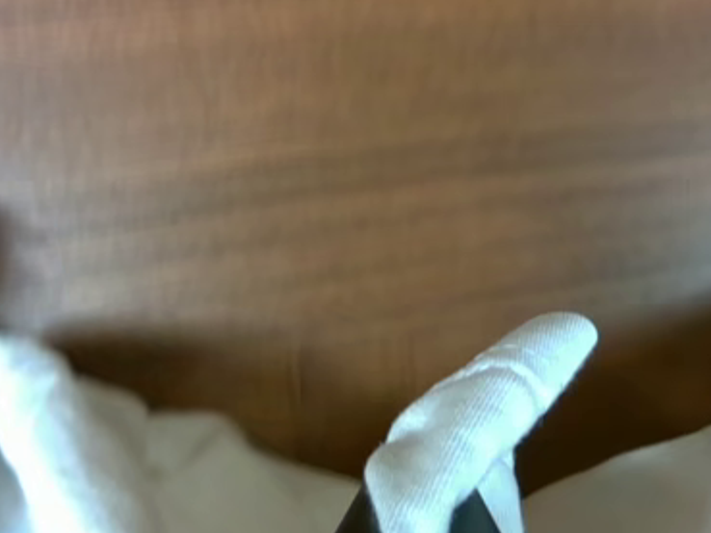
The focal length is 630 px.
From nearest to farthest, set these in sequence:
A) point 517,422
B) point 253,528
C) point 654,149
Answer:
point 517,422 < point 253,528 < point 654,149

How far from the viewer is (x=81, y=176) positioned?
0.647 feet

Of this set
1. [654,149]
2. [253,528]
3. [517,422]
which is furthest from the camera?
[654,149]

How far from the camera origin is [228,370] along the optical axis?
0.657 ft

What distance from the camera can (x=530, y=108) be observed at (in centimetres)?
20.6

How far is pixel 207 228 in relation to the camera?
0.659 feet

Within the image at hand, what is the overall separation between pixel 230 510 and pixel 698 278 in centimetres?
17.5

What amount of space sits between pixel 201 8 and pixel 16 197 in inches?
3.11

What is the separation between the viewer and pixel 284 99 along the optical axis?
0.662 ft

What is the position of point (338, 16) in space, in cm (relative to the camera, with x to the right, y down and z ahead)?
(-0.5, -8.0, 20.3)

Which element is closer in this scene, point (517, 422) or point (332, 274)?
point (517, 422)

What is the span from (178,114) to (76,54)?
0.111 ft

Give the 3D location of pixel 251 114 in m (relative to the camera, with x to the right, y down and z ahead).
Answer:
(-0.032, -0.047, 0.201)

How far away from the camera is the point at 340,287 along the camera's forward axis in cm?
20.3

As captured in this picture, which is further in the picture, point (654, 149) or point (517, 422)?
point (654, 149)

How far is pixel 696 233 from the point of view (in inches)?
8.32

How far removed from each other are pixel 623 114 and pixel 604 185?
0.085ft

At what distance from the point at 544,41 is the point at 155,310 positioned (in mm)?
154

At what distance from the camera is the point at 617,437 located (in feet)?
0.684

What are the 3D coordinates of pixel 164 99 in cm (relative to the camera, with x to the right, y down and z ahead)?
(-5.7, -5.1, 19.9)

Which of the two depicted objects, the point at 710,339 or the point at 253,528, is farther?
the point at 710,339

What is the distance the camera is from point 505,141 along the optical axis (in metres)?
0.206
